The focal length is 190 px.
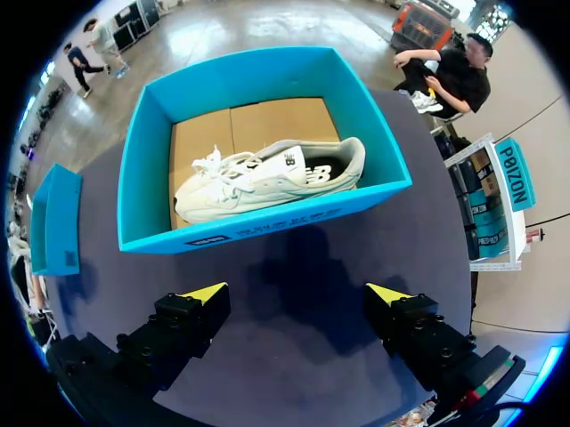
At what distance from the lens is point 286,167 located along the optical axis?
0.706 feet

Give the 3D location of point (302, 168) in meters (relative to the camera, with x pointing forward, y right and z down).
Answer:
(0.213, 0.005, -0.058)

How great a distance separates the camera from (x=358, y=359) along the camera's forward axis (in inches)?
11.04

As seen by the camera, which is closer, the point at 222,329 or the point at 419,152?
the point at 222,329

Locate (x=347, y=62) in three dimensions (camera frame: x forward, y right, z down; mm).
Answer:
(231, 86, -269)

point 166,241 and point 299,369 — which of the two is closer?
point 166,241

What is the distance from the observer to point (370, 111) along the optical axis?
0.744 feet

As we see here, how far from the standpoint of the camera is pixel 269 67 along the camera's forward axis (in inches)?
10.30

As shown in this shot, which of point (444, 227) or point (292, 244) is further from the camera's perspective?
point (444, 227)

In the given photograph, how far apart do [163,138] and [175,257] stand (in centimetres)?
23.8

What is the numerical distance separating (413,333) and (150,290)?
0.408m

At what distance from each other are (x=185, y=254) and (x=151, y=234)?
8.0 centimetres

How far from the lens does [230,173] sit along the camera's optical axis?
8.71 inches

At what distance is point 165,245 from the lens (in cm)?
18.8

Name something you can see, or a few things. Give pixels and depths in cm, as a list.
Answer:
- white shoe (267,178): 20.5 cm

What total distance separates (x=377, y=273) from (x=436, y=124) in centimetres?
151.3

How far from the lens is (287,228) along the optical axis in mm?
298

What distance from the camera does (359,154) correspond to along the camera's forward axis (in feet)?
0.704
